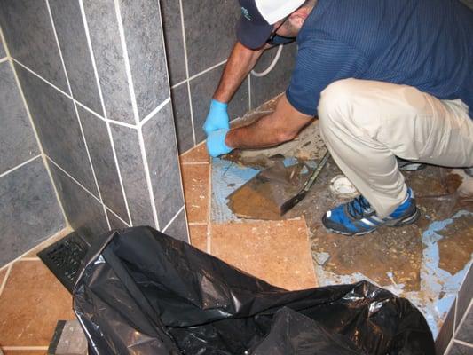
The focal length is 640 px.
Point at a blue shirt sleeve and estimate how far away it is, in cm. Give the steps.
Position in the image: (321, 71)
Edges: (288, 100), (349, 45)
Size in the image = sqrt((349 - 288)^2 + (100 - 45)^2) = 82 px
True size ≈ 20.8 cm
Depth = focal length * true size / size in the image = 640 * 20.8 / 82 = 162.3 cm
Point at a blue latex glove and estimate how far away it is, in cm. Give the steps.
Position in the image: (216, 117)
Edges: (208, 134), (221, 102)
Size in the image = sqrt((221 - 208)^2 + (134 - 102)^2) = 35 px
True size ≈ 11.3 cm
Depth = focal length * true size / size in the image = 640 * 11.3 / 35 = 206.6 cm
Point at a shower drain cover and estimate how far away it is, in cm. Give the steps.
Position in the image: (66, 258)
Edges: (59, 280), (73, 232)
Size in the image = sqrt((73 - 59)^2 + (280 - 232)^2) = 50 px
True size ≈ 14.4 cm
Depth = focal length * true size / size in the image = 640 * 14.4 / 50 = 184.3 cm
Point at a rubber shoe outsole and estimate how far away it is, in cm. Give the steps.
Position in the image: (387, 224)
Edges: (327, 230), (418, 218)
Size in the image = sqrt((418 - 327)^2 + (230 - 218)^2) = 92 px
True size ≈ 27.5 cm
Depth = focal length * true size / size in the image = 640 * 27.5 / 92 = 191.3 cm
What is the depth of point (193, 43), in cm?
193.7
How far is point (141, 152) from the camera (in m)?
1.384
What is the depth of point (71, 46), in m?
1.332
